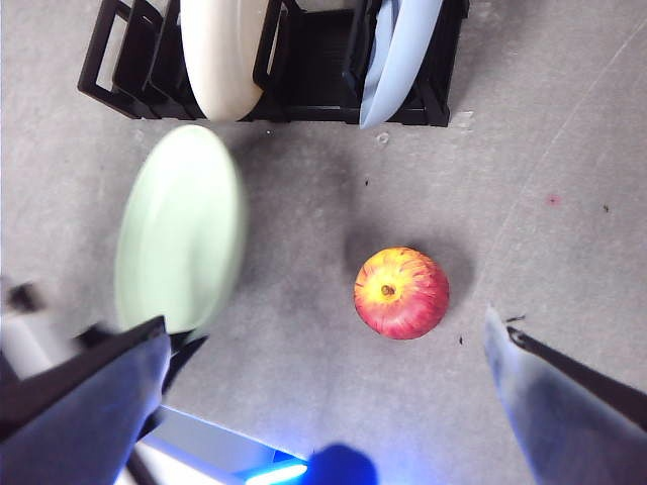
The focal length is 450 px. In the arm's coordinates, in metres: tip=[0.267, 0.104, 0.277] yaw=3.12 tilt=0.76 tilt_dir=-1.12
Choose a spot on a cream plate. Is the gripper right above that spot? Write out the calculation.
Cream plate: pixel (222, 57)
Going straight down, the gripper lands at: (457, 360)
Error right in the picture ≈ -0.139 m
Error up in the picture ≈ 0.217 m
Picture right, in the arm's axes = (cos(yaw), sin(yaw)) = (cos(3.12), sin(3.12)) = (-1.000, 0.022)
Picture up, in the arm's axes = (-sin(yaw), cos(yaw)) = (-0.022, -1.000)
Move = error right · picture right + error up · picture up = -0.139 · (-1.000, 0.022) + 0.217 · (-0.022, -1.000) = (0.134, -0.220) m
Target = tip + move = (0.267, 0.104) + (0.134, -0.220) = (0.401, -0.116) m
Length of the move = √(0.134² + (-0.220)²) = 0.258 m
Lined up (within 0.02 m)? 0.258 ≥ 0.02, so no
